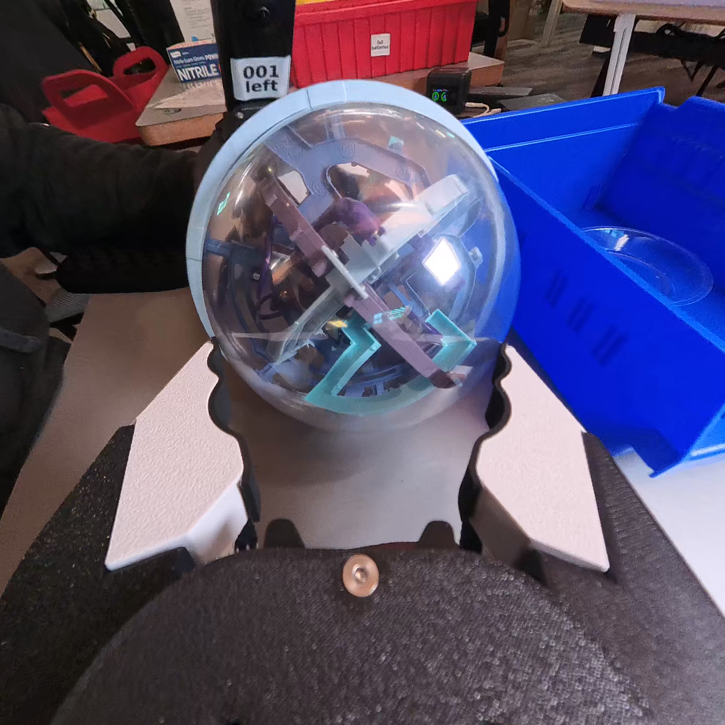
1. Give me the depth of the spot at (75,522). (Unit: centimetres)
6.0cm.
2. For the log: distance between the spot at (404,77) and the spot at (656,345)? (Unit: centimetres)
77.0cm.
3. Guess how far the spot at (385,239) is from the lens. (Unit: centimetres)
10.6cm.
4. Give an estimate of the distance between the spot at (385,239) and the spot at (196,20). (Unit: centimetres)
122.5cm.
